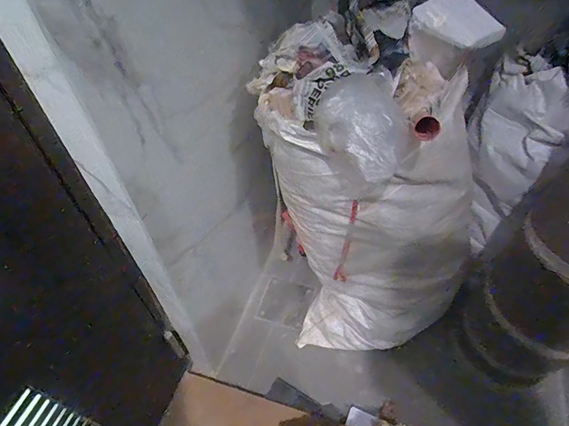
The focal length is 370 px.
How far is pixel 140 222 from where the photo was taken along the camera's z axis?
1.506 feet

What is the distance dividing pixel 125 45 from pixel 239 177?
0.398m

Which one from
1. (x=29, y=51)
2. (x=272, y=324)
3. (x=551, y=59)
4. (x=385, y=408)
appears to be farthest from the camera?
(x=272, y=324)

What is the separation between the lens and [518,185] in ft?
2.278

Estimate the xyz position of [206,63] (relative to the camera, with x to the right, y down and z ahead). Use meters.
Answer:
(-0.120, -0.231, 0.582)

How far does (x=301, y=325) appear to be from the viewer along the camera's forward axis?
96.4 cm

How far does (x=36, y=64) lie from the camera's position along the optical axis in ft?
1.031

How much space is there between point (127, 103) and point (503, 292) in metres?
0.717

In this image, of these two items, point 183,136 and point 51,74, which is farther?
point 183,136

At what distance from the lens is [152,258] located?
0.520 metres

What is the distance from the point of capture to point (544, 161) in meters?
0.628

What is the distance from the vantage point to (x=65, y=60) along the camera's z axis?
308 millimetres

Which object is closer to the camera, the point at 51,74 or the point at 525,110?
the point at 51,74

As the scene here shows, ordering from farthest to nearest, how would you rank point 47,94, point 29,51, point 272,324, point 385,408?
point 272,324 > point 385,408 > point 47,94 > point 29,51

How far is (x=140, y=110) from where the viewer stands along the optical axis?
1.339 feet

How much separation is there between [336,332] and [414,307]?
197 millimetres

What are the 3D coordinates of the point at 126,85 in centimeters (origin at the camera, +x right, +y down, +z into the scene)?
(-15.8, -12.8, 38.1)

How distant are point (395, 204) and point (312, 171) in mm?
145

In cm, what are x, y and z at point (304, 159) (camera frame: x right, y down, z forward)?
(2.9, -7.8, 54.0)

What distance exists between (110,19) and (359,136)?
0.886 ft

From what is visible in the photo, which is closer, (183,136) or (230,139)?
(183,136)

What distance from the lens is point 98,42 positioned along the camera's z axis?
0.336 metres
